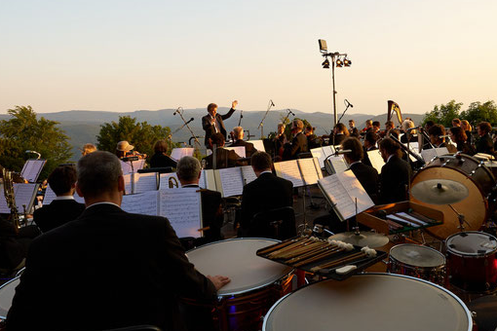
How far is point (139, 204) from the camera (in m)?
3.796
